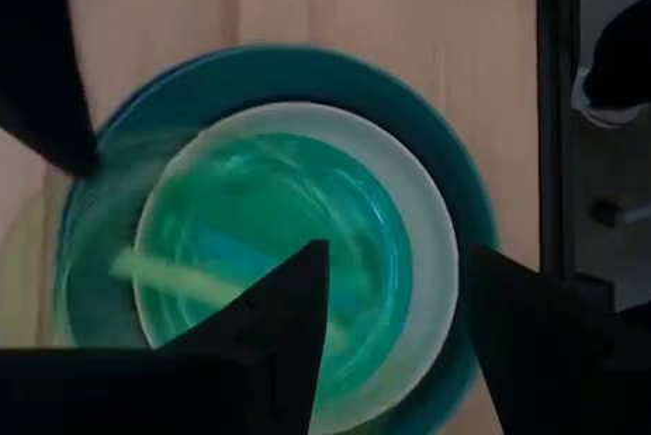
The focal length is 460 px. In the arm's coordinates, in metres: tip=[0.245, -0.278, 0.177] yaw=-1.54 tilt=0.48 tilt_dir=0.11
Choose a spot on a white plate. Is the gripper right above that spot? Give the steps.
White plate: at (436, 231)
Where the gripper would land: (389, 255)
Error right in the image ~ 0.025 m
Error up in the image ~ 0.013 m
Image right, in the arm's axes = (cos(yaw), sin(yaw)) = (cos(-1.54), sin(-1.54)) = (0.031, -1.000)
Image up, in the arm's axes = (-sin(yaw), cos(yaw)) = (1.000, 0.031)
Move = error right * image right + error up * image up = 0.025 * (0.031, -1.000) + 0.013 * (1.000, 0.031) = (0.014, -0.025) m
Target = tip + move = (0.245, -0.278) + (0.014, -0.025) = (0.259, -0.303) m
Length of the move = sqrt(0.014**2 + (-0.025)**2) = 0.029 m
Lined up (within 0.02 m)? 0.029 >= 0.02, so no
